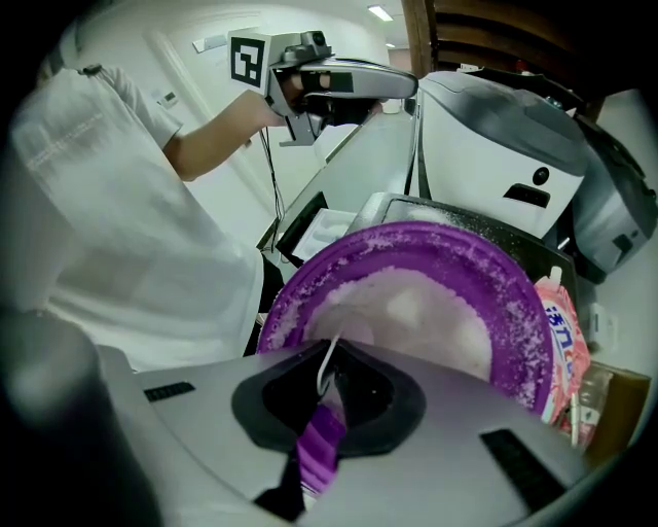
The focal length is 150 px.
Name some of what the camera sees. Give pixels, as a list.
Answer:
- purple bowl (519, 319)
- white powder (411, 310)
- purple scoop handle (316, 453)

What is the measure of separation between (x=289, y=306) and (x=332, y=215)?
1.159ft

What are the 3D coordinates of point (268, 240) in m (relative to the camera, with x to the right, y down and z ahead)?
(-0.704, -0.254, 1.623)

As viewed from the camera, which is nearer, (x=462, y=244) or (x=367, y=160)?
(x=462, y=244)

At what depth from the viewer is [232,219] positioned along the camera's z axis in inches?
49.19

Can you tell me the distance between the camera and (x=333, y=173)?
6.135 ft

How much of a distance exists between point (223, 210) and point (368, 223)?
1.391 meters

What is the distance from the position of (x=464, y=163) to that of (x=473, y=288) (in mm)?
382

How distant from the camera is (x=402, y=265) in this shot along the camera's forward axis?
0.374 feet

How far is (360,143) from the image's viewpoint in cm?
212.3

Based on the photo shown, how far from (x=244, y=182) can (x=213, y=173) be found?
0.289 meters

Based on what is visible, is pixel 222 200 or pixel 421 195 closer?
pixel 421 195

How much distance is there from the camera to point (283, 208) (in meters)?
1.701

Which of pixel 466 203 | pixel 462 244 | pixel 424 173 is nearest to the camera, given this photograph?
pixel 462 244

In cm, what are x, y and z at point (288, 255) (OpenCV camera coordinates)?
(-11.8, -2.0, 40.1)

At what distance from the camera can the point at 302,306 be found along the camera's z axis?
104 mm

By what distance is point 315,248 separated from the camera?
1.246ft

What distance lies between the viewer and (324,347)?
0.095 meters
